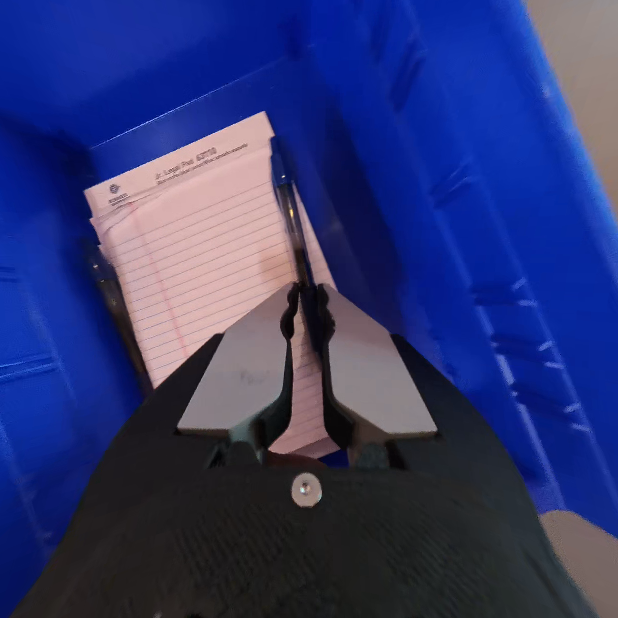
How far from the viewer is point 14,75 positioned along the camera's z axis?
11.7cm

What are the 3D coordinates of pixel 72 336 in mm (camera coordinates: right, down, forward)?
(-126, 14, 138)

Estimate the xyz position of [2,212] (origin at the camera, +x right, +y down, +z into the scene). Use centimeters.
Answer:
(-14.8, -4.7, 12.5)

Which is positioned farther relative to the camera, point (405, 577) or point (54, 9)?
point (54, 9)

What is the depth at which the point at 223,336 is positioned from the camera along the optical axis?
0.094 meters

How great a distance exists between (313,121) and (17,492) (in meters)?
0.232

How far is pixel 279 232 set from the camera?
16.7 cm

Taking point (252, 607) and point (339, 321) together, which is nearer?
point (252, 607)

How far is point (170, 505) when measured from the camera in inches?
1.87

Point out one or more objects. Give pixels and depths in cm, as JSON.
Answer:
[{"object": "blue bin", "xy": [434, 234], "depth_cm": 12.3}, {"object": "pen", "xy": [284, 201], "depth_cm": 15.2}, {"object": "white lined notepad", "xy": [207, 250], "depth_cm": 16.9}]

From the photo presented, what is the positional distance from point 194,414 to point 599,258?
112 millimetres

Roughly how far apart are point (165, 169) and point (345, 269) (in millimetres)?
133

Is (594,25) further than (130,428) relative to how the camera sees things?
Yes

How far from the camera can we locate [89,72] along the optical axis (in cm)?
13.0

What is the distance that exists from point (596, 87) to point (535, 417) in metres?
0.205

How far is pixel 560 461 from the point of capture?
10.6cm

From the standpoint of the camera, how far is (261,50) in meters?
0.156

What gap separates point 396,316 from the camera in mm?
165
